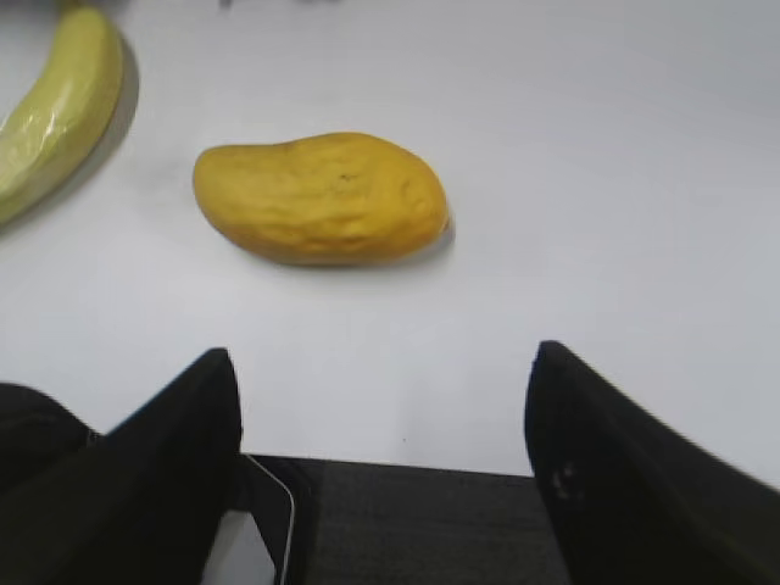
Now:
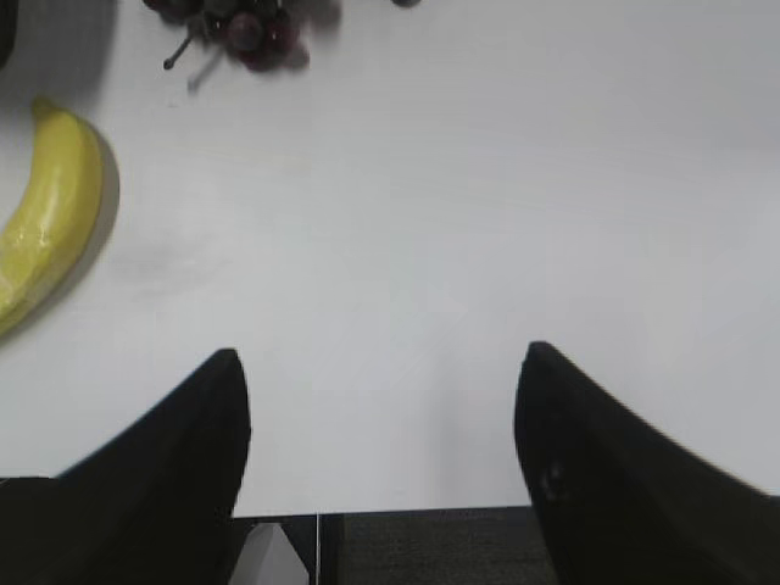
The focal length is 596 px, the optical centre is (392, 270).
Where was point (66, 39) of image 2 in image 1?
out of view
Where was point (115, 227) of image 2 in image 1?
[128, 133]
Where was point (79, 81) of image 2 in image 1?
out of view
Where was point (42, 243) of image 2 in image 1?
[51, 129]
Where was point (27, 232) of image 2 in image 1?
[37, 115]
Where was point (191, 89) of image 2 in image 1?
[224, 6]
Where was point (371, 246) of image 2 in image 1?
hidden
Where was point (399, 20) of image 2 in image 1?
out of view
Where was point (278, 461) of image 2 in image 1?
[274, 393]
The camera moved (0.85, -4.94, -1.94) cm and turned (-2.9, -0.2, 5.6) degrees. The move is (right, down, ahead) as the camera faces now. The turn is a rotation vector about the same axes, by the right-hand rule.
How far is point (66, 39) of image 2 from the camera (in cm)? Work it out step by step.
Match in image 1: out of view, so can't triangulate
Depth ≈ 34.0 cm
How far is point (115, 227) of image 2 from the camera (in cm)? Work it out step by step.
Match in image 1: (128, 133)
Lens distortion: small
Corrected for the turn = (128, 133) rotated by (2.9, 0.2, -5.6) degrees = (114, 128)
Disparity in y = 128 - 227 = -99 px
Pixels from centre = 128 - 270 = -142 px
Depth = (focal length · move down - pixels from centre · move ahead) / disparity = (596 · (-4.94) - (-142) · (-1.94)) / (-99) = (-2944.24 - 275.48) / (-99) = -3219.72 / (-99) = 32.5 cm
